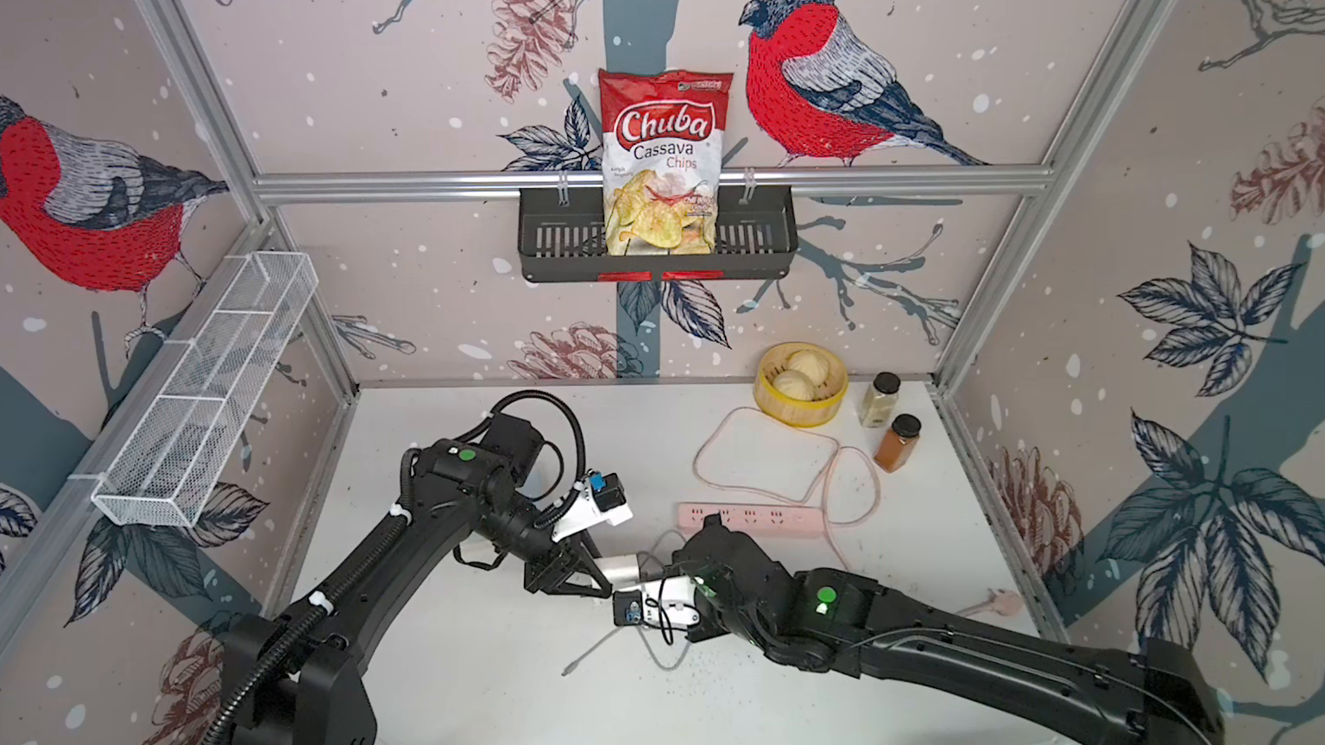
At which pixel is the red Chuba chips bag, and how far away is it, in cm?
(662, 131), 86.2 cm
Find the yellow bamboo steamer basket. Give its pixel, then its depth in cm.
(801, 385), 112.8 cm
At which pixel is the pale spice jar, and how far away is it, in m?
(876, 409), 1.118 m
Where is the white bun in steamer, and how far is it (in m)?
(805, 370), 1.173 m
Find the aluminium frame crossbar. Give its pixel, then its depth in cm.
(865, 184), 93.8 cm
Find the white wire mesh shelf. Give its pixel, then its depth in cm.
(169, 456), 72.6 cm
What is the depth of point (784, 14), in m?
0.815
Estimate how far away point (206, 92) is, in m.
0.830
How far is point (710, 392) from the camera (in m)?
1.231
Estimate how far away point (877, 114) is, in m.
0.911
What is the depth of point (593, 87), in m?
0.868
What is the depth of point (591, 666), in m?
0.884
